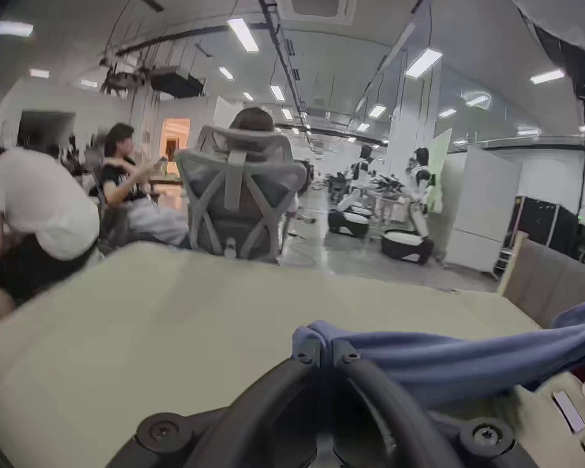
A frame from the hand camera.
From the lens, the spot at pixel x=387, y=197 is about 138.5 in away.
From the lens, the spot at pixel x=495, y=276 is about 93.8 in away.
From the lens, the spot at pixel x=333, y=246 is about 117.1 in away.
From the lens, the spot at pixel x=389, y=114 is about 226.7 in away.
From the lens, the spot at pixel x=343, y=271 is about 88.1 in away.
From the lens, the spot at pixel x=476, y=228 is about 93.7 in away.
